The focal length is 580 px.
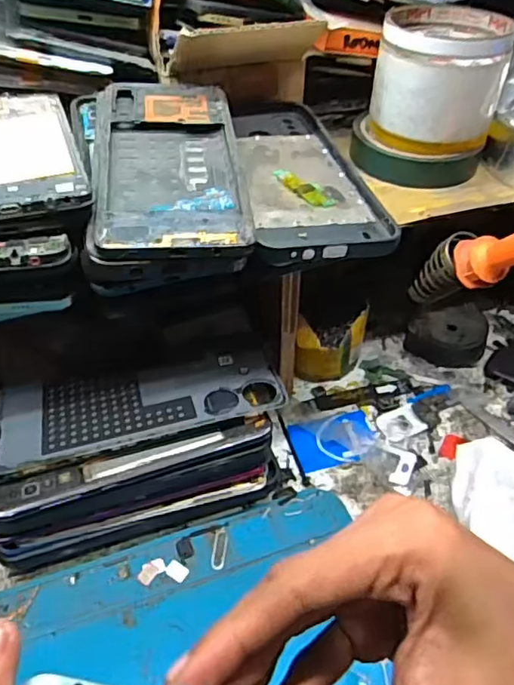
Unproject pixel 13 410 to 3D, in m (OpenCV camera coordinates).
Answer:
(-0.143, 0.040, 0.335)

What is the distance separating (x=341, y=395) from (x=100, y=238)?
24.9 cm

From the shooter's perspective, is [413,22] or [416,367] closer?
[413,22]

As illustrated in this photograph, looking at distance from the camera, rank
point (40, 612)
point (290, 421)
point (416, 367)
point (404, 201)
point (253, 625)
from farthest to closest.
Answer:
point (416, 367) > point (290, 421) > point (404, 201) > point (40, 612) > point (253, 625)

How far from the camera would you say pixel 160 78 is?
0.37m

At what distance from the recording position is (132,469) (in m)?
0.31

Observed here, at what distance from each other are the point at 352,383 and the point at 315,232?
18.9 cm

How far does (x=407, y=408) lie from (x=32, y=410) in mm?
264

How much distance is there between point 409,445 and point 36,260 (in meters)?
0.28

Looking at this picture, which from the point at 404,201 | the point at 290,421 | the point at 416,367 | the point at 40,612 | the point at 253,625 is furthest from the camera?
the point at 416,367

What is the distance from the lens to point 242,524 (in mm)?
365

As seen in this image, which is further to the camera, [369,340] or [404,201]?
[369,340]

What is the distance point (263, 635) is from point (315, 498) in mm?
222

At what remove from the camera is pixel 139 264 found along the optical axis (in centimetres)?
25.3

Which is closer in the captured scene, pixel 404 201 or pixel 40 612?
pixel 40 612

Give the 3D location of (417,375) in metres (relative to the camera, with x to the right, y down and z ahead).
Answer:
(0.129, 0.026, 0.466)

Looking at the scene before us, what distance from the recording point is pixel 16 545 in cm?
31.8

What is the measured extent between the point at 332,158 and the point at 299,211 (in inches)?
2.75

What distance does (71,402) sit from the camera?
338mm

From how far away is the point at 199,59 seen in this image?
0.34m

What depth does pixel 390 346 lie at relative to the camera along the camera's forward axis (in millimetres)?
492

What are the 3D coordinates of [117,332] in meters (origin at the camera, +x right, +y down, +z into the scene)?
(-0.099, -0.007, 0.406)

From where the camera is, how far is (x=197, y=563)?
345 mm
